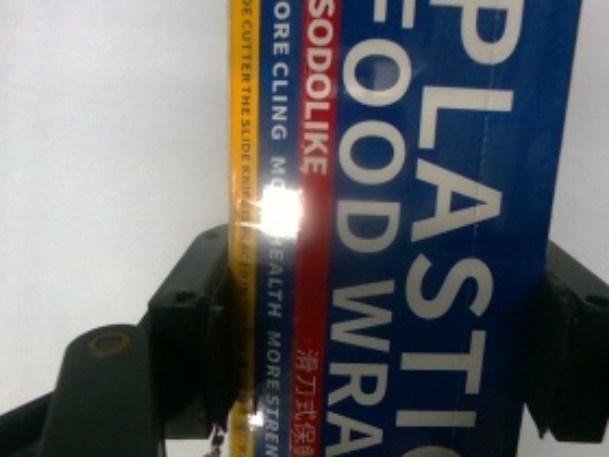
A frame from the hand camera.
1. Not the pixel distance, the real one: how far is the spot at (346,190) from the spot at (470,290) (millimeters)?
25 millimeters
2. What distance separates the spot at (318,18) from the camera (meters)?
0.066 meters
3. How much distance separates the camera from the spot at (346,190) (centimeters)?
7.0 centimeters
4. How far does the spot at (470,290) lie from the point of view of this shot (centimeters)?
7.2 centimeters
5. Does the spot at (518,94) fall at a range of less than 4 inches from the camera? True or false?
True
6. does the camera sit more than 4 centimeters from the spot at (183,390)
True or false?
True
